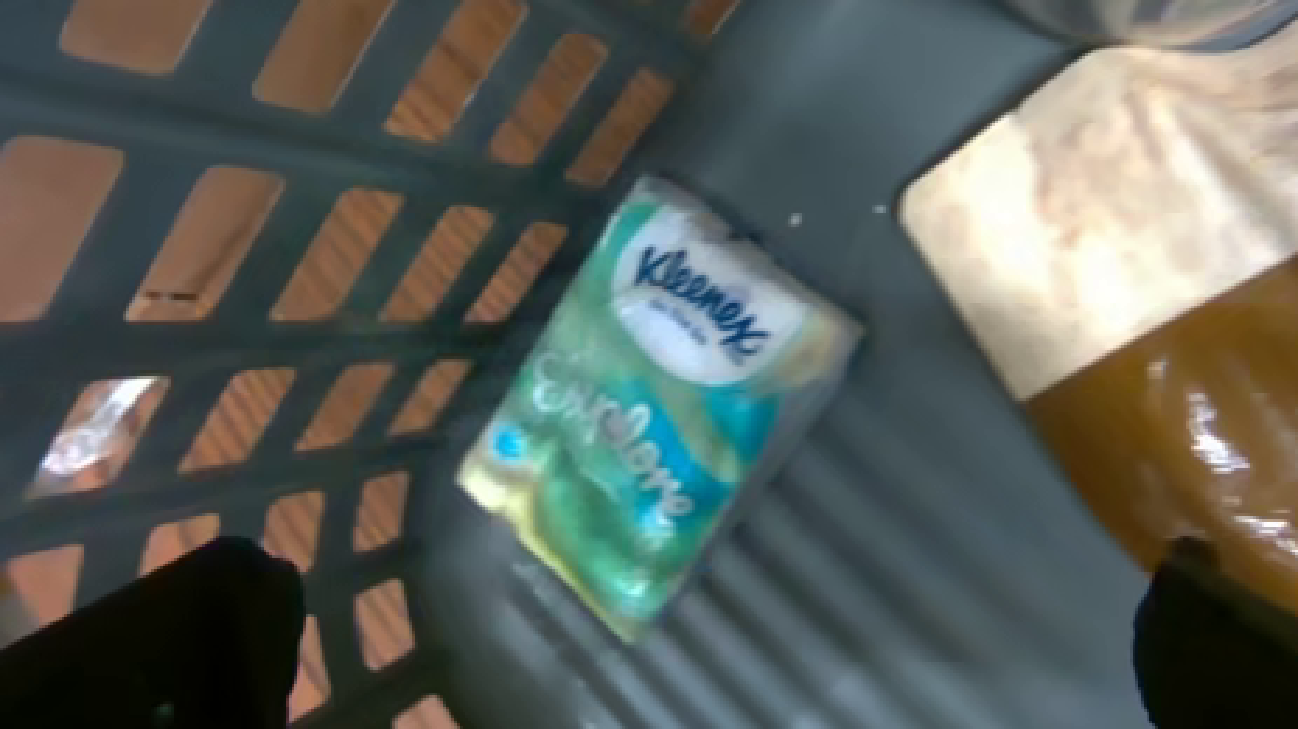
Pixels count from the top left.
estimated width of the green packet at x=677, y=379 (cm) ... 4.7
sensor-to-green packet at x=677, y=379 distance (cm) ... 16.4
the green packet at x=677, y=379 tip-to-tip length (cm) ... 7.4
